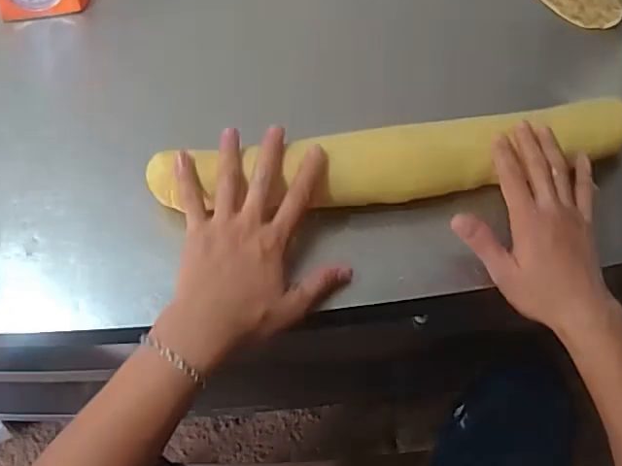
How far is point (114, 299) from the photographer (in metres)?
0.506

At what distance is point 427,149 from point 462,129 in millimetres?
42

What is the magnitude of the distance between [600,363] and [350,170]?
0.269m

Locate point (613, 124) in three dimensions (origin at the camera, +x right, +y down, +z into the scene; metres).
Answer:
(0.305, -0.105, 0.542)

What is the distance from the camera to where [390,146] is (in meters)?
0.523

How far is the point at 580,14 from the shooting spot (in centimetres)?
71.1

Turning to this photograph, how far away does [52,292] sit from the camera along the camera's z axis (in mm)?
504

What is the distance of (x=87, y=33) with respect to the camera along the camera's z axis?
0.681m

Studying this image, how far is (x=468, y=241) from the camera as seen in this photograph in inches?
19.44

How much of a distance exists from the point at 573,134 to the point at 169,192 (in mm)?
383

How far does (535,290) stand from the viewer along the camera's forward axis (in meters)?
0.475

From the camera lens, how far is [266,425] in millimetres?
1177

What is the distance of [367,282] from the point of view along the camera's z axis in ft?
1.686

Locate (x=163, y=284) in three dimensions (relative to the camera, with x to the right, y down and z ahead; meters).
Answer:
(-0.131, 0.047, 0.519)

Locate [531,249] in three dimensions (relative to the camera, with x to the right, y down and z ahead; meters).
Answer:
(0.185, 0.016, 0.480)
